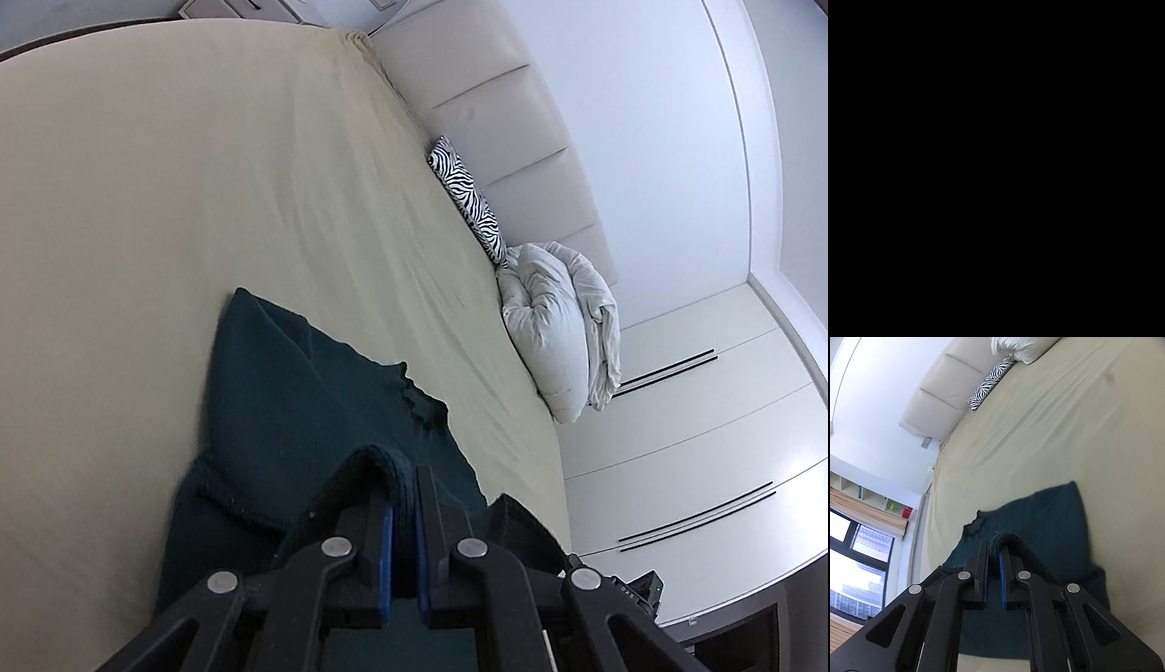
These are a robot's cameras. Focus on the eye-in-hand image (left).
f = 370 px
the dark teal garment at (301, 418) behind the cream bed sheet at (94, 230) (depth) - 0.1 m
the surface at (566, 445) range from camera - 2.2 m
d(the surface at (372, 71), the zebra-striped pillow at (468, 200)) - 0.6 m
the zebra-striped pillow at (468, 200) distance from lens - 1.4 m
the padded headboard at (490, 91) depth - 1.3 m
